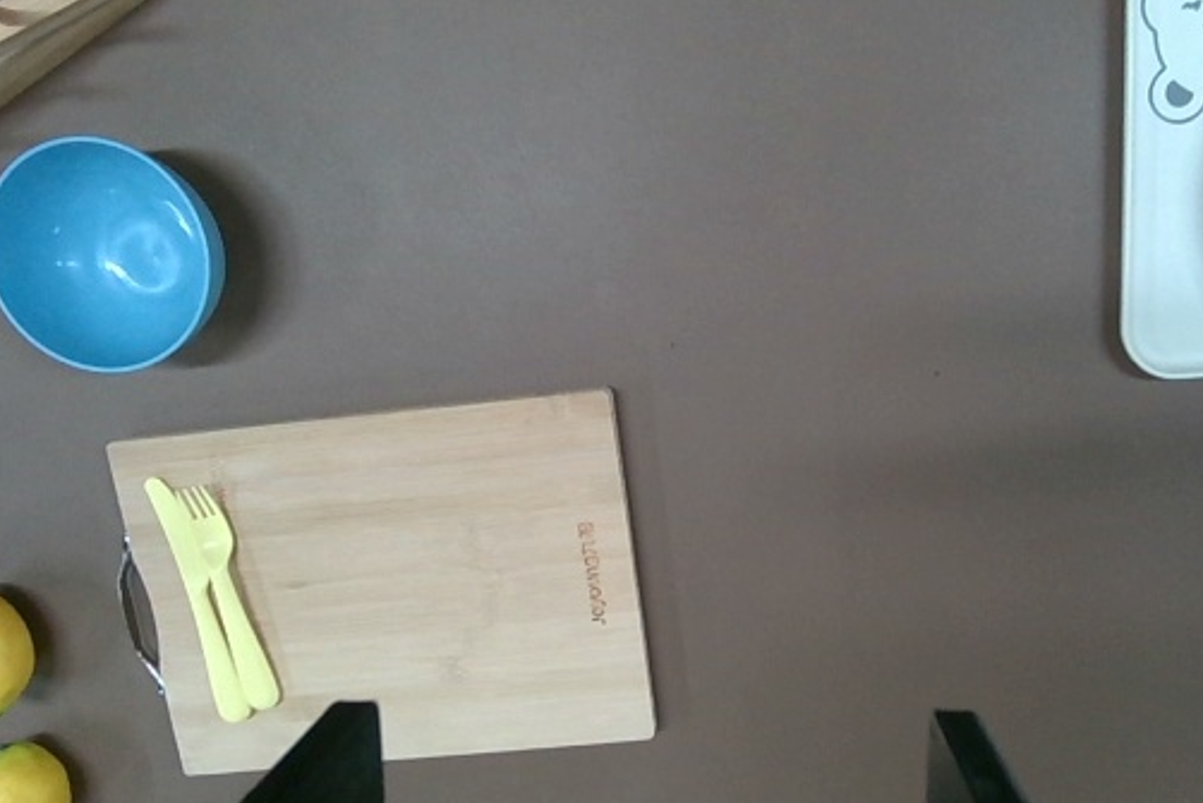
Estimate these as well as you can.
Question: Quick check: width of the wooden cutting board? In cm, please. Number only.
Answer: 32.3

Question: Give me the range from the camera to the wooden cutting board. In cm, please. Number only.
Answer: 60.4

